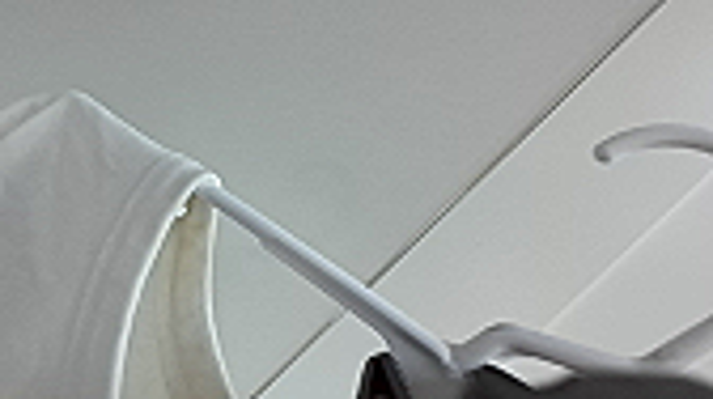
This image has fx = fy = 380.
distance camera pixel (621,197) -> 30.1 centimetres.
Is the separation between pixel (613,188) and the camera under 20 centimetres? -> Nope.
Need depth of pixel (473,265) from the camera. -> 31.0 centimetres.
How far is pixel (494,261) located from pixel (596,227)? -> 8.4 centimetres.
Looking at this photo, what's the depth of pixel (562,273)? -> 30.5 centimetres.
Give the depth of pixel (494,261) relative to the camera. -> 30.8 centimetres.
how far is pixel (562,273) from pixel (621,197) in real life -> 7.6 centimetres.
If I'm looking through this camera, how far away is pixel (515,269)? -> 30.6 centimetres.
